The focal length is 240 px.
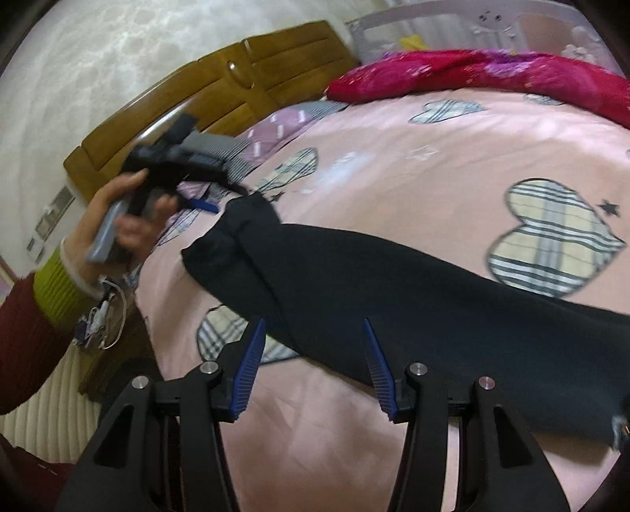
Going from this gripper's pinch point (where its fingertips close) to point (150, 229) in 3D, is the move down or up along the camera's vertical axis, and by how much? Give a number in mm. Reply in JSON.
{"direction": "up", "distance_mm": 71}

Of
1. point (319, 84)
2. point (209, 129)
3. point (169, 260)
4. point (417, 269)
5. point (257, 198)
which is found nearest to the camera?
point (417, 269)

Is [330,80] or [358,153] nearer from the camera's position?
[358,153]

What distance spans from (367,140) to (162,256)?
594 millimetres

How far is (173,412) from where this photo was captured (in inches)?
2.37

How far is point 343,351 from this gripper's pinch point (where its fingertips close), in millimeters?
72

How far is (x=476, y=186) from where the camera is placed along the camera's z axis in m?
0.25

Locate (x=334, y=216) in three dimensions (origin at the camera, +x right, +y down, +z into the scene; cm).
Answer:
(3.0, -6.1, 34.2)

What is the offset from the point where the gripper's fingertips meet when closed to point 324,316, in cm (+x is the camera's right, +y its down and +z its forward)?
(1.0, 1.6, 9.1)

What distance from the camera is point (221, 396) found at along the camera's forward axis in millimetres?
65

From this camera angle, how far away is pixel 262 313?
259 mm

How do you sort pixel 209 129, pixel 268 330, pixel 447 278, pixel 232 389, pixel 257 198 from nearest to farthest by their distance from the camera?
pixel 232 389 < pixel 447 278 < pixel 268 330 < pixel 257 198 < pixel 209 129

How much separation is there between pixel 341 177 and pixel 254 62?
1.04 metres

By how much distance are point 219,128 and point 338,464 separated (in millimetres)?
1134

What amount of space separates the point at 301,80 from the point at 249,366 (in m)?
1.43

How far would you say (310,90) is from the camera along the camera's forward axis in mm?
1117

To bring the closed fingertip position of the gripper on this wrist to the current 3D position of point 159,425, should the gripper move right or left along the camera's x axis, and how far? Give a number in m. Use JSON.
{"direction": "left", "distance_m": 0.051}

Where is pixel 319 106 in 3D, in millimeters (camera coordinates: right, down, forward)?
(28, -590, 799)

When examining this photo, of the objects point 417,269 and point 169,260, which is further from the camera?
point 169,260

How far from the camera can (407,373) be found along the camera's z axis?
2.80 inches

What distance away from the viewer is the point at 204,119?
842 millimetres

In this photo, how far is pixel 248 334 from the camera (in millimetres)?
99

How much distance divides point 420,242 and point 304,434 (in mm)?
213

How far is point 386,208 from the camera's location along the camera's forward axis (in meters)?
0.30

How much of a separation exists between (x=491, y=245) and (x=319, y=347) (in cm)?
19.2

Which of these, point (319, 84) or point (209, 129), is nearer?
point (209, 129)

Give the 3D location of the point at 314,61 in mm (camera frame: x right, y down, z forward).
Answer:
(10, -1184, 1089)
